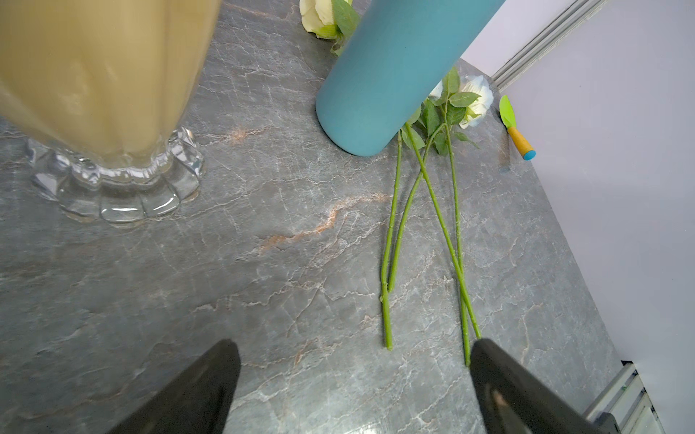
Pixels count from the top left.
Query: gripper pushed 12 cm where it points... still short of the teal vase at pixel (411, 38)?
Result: yep
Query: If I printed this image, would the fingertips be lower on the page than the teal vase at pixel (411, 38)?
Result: yep
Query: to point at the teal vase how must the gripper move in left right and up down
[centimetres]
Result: right 4.7 cm / up 11.6 cm
